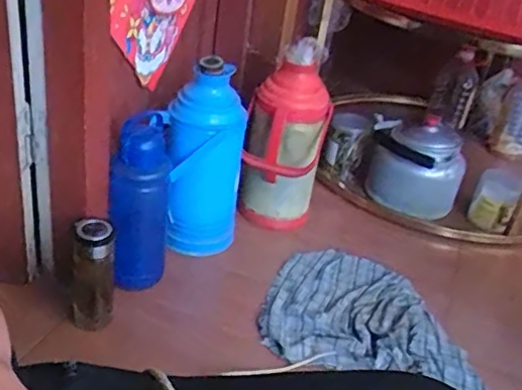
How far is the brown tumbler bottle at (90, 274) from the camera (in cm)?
96.4
